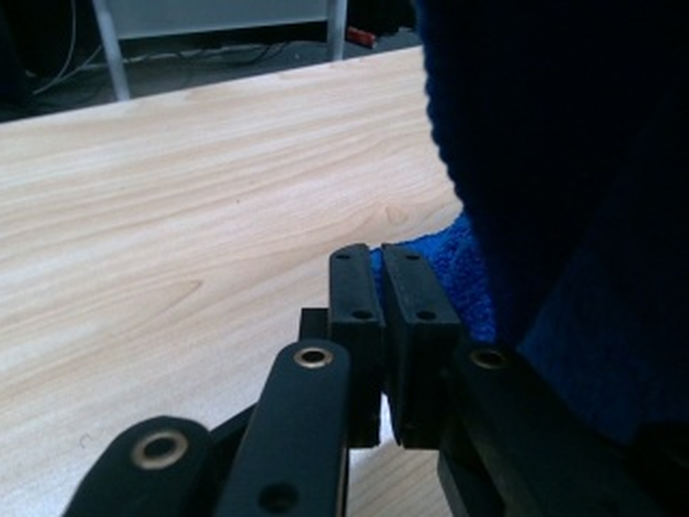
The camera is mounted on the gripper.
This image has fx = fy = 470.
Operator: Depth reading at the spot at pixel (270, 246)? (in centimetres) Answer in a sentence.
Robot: The distance from the camera to the spot at pixel (270, 246) is 22.2 centimeters.
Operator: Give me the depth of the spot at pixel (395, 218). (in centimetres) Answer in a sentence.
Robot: Measured from the camera, the spot at pixel (395, 218) is 24.6 centimeters away.
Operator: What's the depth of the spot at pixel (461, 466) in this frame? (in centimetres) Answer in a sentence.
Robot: Looking through the camera, the spot at pixel (461, 466) is about 7.2 centimeters away.
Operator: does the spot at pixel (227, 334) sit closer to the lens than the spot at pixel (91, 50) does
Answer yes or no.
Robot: Yes
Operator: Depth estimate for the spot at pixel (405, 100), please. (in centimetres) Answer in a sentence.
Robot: The scene depth at the spot at pixel (405, 100) is 34.3 centimeters.
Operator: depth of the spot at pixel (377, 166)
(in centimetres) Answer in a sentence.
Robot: The distance between the lens and the spot at pixel (377, 166) is 27.9 centimeters.
